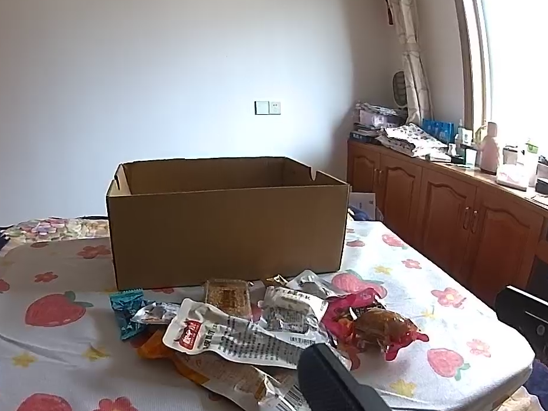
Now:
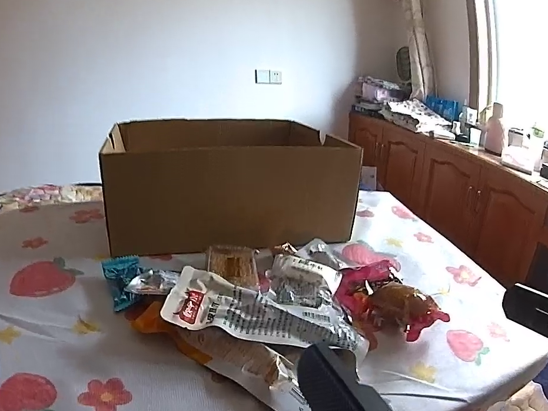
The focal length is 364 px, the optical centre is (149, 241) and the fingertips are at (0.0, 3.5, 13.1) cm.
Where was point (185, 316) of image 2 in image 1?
[184, 342]
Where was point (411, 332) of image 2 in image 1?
[390, 353]
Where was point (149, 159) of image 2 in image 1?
[152, 201]
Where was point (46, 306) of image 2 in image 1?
[59, 335]
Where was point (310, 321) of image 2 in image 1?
[296, 345]
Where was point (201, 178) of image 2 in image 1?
[198, 217]
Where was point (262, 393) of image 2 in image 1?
[252, 408]
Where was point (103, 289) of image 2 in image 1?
[111, 320]
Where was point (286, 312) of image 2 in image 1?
[274, 338]
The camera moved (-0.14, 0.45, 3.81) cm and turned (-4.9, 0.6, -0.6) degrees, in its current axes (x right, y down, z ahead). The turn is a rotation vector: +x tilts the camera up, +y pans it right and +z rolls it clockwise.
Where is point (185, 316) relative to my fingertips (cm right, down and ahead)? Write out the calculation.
In image 1: (184, 342)
Lens distortion: small
Corrected for the turn = (184, 342) rotated by (4.9, -0.6, 0.6) degrees = (179, 309)
Parallax in y = 309 - 316 = -7 px, too small to triangulate
Depth by eye ~ 26.3 cm
Right of the camera = (x - centre x) * depth / focal length = (185 - 149) * 26.3 / 364 = 2.6 cm
Down from the camera = (y - centre y) * depth / focal length = (316 - 241) * 26.3 / 364 = 5.4 cm
From the fingertips = (right, down, depth) - fingertips = (2.6, 5.4, 26.3) - (0.0, 3.5, 13.1) = (2.6, 1.9, 13.2) cm
Between the fingers? no
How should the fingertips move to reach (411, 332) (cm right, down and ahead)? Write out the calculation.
In image 1: (390, 353)
Lens distortion: too large to triangulate
Depth by eye ~ 22.4 cm
Right of the camera ~ 20.6 cm
Down from the camera ~ 7.2 cm
From the fingertips = (right, down, depth) - fingertips = (20.6, 7.2, 22.4) - (0.0, 3.5, 13.1) = (20.6, 3.7, 9.3) cm
Between the fingers? no
